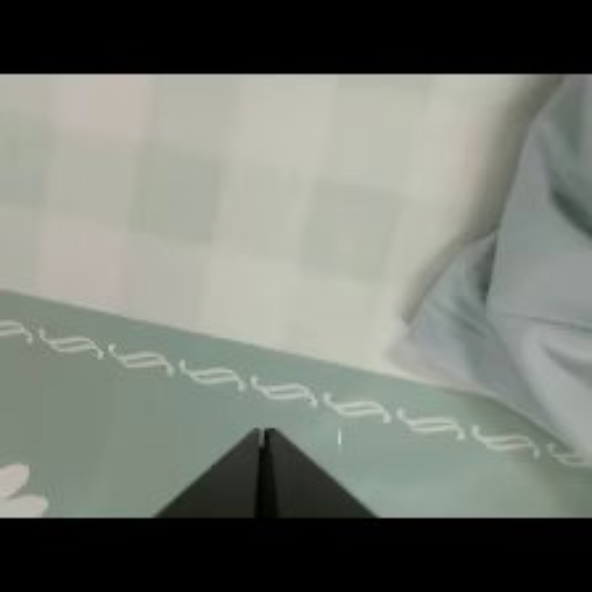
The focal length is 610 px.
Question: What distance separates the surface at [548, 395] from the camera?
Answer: about 28.9 centimeters

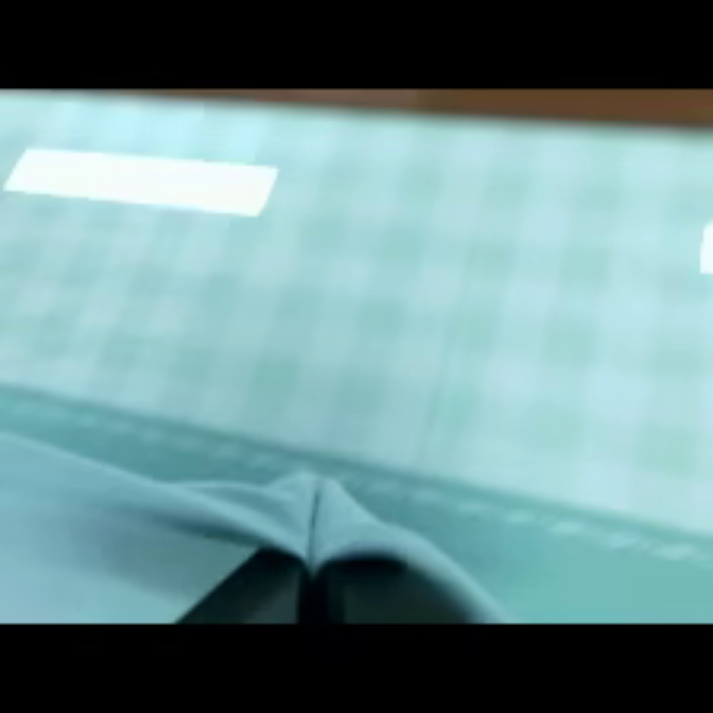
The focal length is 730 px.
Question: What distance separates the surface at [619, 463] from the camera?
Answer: about 53.7 centimeters

